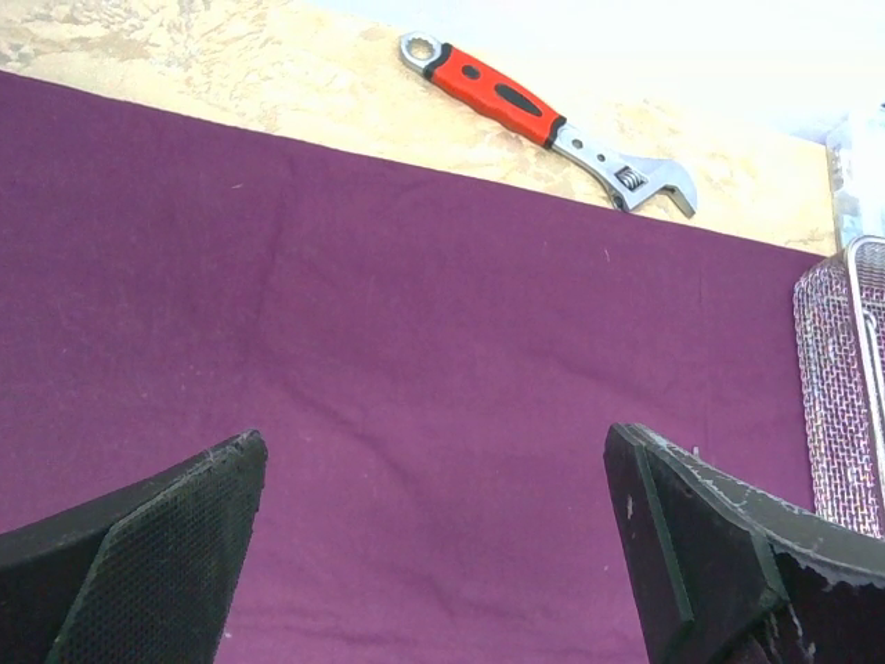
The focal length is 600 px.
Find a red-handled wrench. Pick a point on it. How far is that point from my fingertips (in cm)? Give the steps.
Where the fingertips would meet: pixel (444, 435), depth ≈ 14.8 cm
Red-handled wrench: pixel (632, 176), depth ≈ 44.8 cm
Forward = object depth - fingertip depth = 44.8 - 14.8 = 30.0 cm
Right of the fingertips ≈ 12.6 cm
Down from the fingertips ≈ -14.5 cm
Total distance = sqrt(forward^2 + right^2 + down^2) = sqrt(30.0^2 + 12.6^2 + (-14.5)^2) = 35.6 cm
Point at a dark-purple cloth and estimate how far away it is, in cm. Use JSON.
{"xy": [172, 280], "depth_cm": 35.3}
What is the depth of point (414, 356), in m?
0.376
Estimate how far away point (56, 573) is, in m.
0.069
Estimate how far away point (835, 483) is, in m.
0.398
